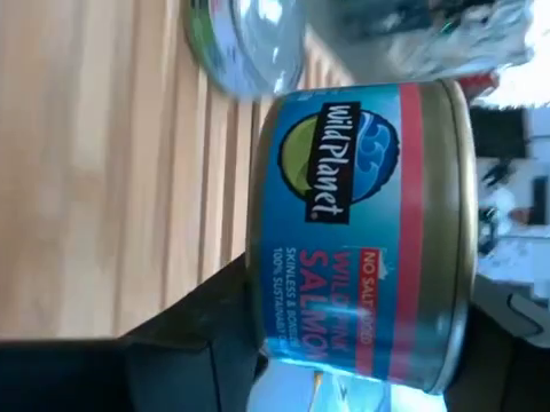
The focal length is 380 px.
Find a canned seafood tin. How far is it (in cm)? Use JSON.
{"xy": [359, 218], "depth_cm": 7.2}
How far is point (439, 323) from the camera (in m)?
0.07
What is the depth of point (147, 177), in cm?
18.1
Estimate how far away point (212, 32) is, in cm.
19.0
